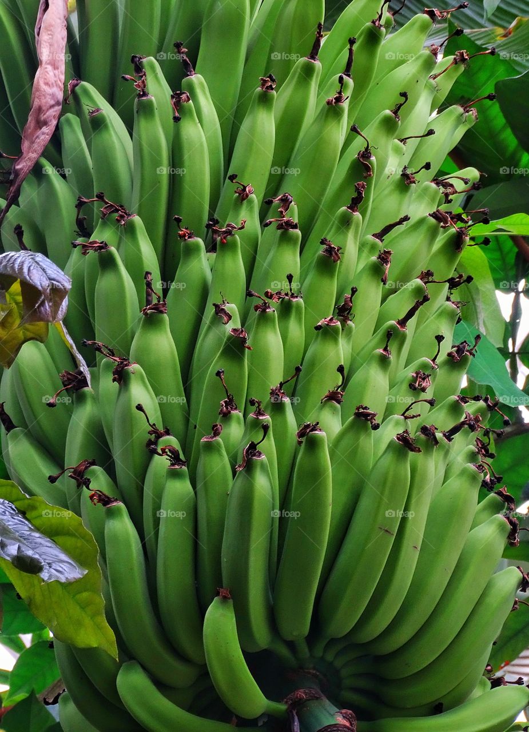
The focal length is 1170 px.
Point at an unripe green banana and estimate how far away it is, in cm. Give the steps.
Location: (179, 562)
Opposite edges: (173, 448), (185, 657)
Apparent size = √((185 − 173)² + (657 − 448)²) = 209 px
Physical size ≈ 16.5 cm
Depth = focal length × physical size ÷ apparent size = 1170 × 16.5 ÷ 209 = 92.4 cm
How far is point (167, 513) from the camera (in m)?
0.919
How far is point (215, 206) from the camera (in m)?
1.101
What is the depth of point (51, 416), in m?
1.040
